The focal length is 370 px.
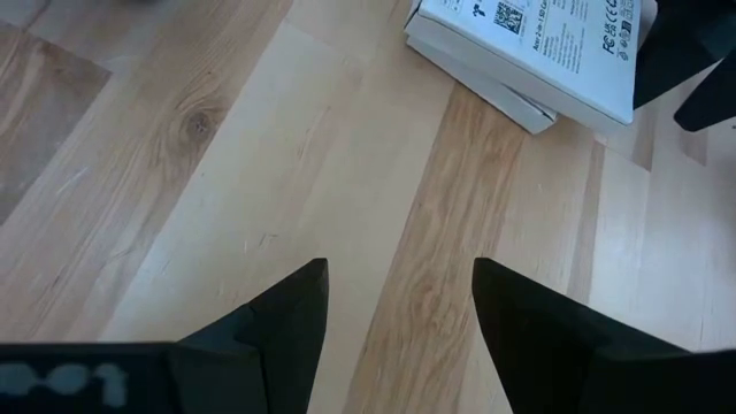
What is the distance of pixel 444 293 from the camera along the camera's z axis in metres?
0.162

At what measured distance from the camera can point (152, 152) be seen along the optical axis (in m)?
0.140

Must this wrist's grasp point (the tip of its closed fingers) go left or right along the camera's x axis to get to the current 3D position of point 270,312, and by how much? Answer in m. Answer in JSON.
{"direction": "left", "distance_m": 0.030}

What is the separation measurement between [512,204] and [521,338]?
0.115 m

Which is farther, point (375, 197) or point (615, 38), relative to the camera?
point (615, 38)

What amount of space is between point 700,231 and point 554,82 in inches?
5.69

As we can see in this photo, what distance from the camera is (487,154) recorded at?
0.186 m

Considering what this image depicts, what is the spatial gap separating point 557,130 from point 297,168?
0.144 m

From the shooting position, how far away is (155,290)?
0.129 m

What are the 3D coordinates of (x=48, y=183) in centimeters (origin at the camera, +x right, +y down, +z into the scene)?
(-11.1, -1.0, 12.7)

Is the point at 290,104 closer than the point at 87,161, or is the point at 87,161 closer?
the point at 87,161

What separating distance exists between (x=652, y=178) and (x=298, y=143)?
207 mm

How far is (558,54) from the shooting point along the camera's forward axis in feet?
0.558

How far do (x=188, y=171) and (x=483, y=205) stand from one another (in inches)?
5.11

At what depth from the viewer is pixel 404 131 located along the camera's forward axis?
0.573 feet

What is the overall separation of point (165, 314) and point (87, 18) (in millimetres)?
119

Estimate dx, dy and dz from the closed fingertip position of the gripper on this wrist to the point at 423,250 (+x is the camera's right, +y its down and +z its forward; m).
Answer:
(0.013, -0.002, 0.054)

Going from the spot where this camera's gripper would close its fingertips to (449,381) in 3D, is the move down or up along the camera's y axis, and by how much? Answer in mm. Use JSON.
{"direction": "down", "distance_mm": 51}

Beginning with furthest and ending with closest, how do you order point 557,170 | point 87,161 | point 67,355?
point 557,170 → point 87,161 → point 67,355

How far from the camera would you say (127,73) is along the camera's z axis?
5.65 inches

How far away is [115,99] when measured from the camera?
0.140m

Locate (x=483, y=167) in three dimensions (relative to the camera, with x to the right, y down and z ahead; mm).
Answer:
(56, -22, 184)

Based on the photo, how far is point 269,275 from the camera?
0.142m

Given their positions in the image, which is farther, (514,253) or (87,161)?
(514,253)

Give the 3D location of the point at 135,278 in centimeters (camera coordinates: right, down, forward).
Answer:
(-8.2, 2.3, 12.9)

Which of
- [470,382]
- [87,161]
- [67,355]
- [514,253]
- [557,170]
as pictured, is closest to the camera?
[67,355]

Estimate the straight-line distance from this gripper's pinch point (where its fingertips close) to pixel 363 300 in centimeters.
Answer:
4.6
